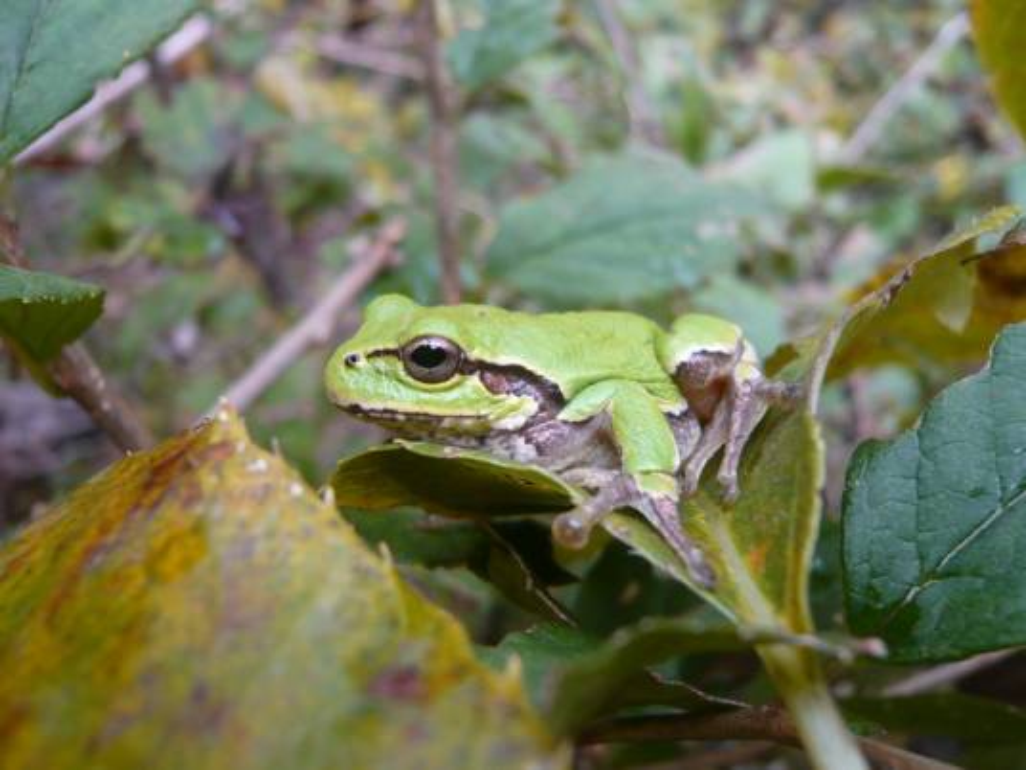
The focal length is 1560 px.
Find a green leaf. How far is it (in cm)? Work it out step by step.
Location: (728, 544)
Edge pixels: (345, 460), (804, 594)
Size in the image = sqrt((804 - 345)**2 + (594 - 460)**2) = 478 px
Real size ~ 4.1 cm
Distance = focal length * real size / size in the image = 1560 * 4.1 / 478 = 13.4 cm
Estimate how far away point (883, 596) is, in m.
0.135
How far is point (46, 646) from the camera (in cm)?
12.0
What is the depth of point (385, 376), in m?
0.187
